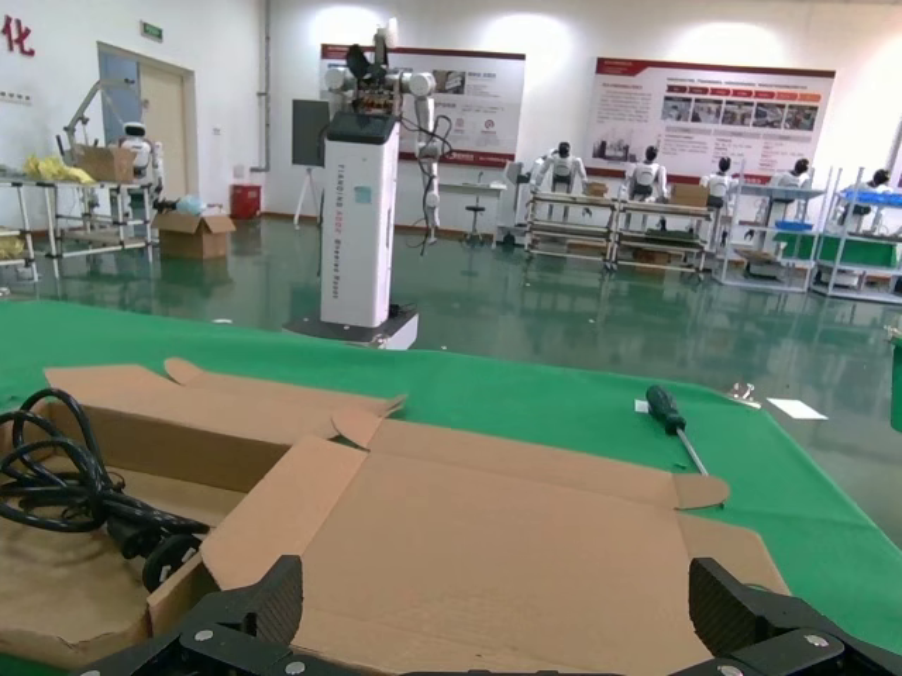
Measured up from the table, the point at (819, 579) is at 0 mm.
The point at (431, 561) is 54 mm above the table.
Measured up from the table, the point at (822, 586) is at 0 mm.
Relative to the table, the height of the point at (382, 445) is 60 mm.
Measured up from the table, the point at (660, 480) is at 57 mm.
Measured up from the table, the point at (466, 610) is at 53 mm.
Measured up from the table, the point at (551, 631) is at 51 mm.
